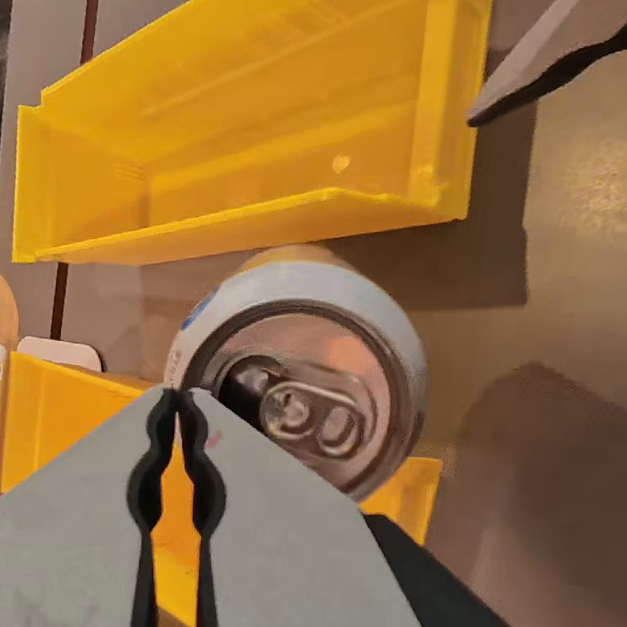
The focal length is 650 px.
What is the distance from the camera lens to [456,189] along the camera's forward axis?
314 mm

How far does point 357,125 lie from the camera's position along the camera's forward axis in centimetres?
39.8

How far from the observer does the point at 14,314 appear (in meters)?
0.44

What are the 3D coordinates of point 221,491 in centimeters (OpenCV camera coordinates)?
(-1.5, 2.8, 9.6)

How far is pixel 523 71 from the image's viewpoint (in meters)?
0.19

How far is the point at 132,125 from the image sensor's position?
0.46 metres

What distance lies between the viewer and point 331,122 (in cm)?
41.0

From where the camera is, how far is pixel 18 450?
434 millimetres

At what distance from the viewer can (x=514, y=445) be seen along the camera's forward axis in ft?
1.04

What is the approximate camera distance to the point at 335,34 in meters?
0.36
